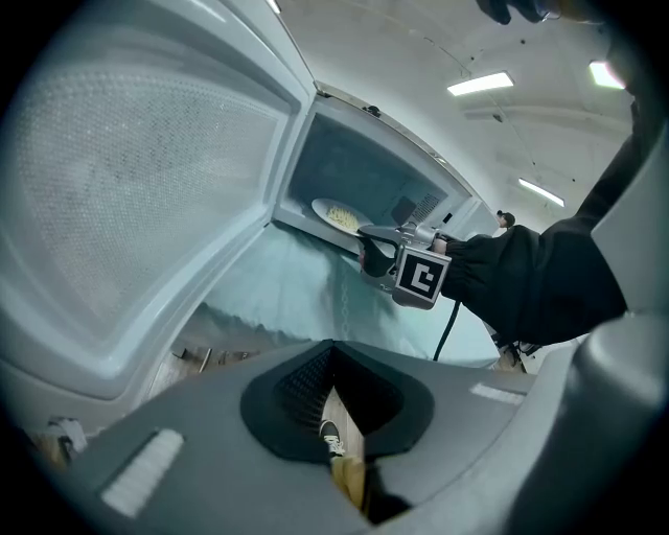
Query: Determine whether the point at <268, 148> is positioned farther from the camera than the plate at pixel <337, 216>.
Result: No
Query: Work out how far the point at <253, 221> is from the camera's viewpoint.
Result: 217 mm
Query: What's the camera depth reading for the point at <241, 260>?
Result: 208 mm
Query: Judging by depth only, is the point at <446, 223> nearer to the viewer than the point at <287, 132>?
Result: No
